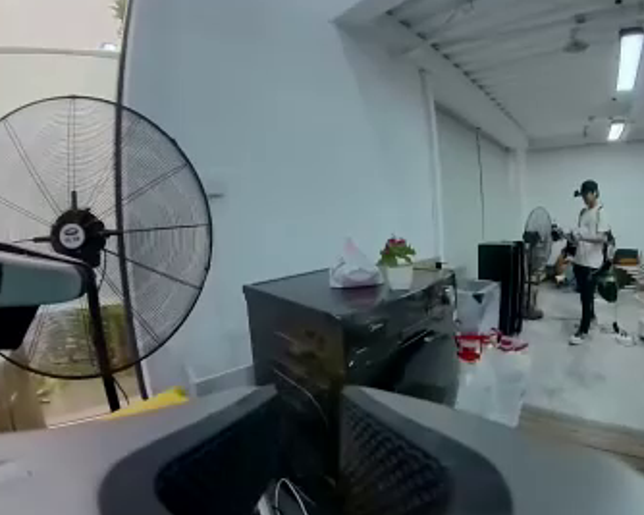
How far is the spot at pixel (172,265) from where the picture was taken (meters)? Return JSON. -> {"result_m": 0.8}
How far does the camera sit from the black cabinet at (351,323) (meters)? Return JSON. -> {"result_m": 0.6}
